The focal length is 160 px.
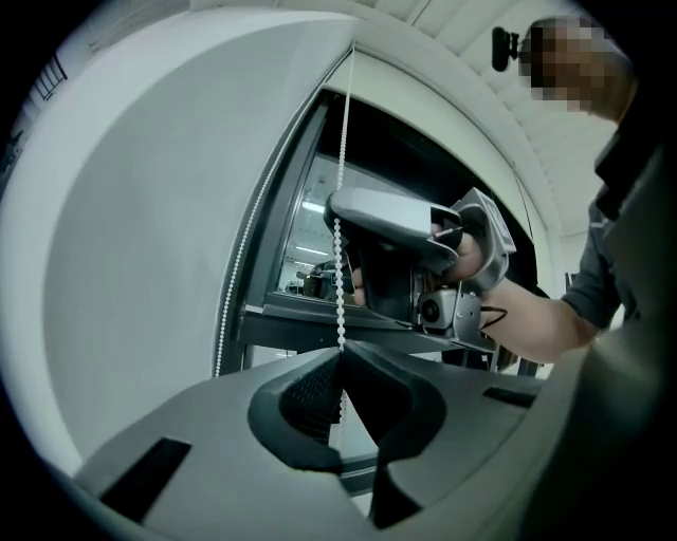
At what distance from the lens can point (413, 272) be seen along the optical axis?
145 millimetres

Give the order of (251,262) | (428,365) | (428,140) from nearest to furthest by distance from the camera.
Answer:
(428,365)
(251,262)
(428,140)

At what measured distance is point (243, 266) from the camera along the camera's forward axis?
25.5 centimetres

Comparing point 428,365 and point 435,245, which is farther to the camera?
point 435,245

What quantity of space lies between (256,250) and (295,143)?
0.29 metres

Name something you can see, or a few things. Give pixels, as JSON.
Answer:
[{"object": "bead chain", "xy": [337, 244]}]

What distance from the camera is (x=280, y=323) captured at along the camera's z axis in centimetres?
29.0

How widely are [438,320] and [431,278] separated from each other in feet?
0.15

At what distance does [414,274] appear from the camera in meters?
0.14

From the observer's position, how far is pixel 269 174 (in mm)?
274

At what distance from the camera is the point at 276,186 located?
0.31 meters

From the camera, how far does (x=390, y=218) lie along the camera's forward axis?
10.2cm

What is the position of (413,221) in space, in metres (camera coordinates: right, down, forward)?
(0.051, -0.032, 0.101)

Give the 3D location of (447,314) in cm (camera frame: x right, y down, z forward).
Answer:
(8.4, 3.6, 10.6)

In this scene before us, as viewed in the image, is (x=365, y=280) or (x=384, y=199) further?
(x=365, y=280)

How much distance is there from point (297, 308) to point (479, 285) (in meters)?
0.29

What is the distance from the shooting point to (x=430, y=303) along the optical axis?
0.395 ft

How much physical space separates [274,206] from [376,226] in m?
0.28
